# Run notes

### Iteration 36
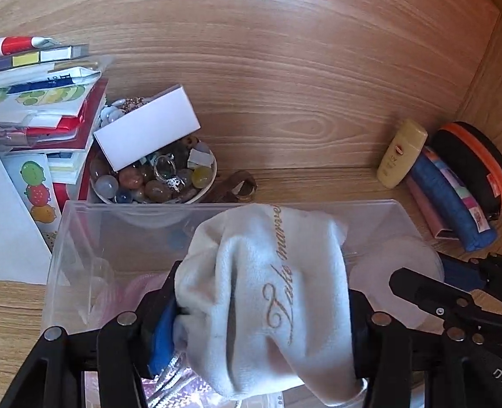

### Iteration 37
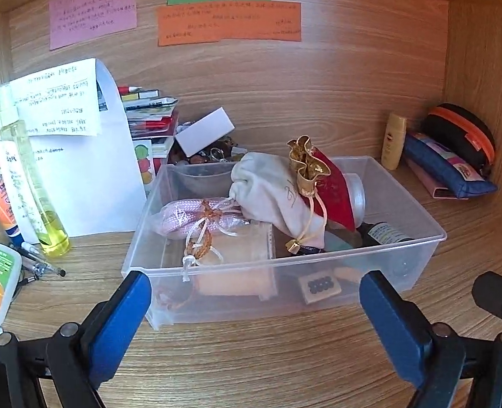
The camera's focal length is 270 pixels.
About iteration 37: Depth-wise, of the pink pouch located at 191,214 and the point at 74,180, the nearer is the pink pouch located at 191,214.
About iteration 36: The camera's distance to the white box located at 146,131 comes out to 17 cm.
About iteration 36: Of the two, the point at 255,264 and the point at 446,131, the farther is the point at 446,131.
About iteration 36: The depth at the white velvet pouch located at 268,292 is 8 cm.
